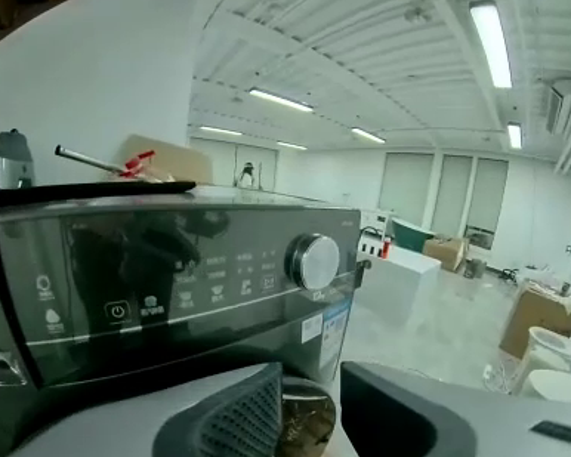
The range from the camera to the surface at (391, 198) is 645.3 centimetres.
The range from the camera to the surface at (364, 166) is 668.0 centimetres.
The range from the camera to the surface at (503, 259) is 390.1 centimetres.
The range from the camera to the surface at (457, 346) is 160.9 centimetres.
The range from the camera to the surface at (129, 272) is 15.1 centimetres.
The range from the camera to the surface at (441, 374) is 128.7 centimetres.
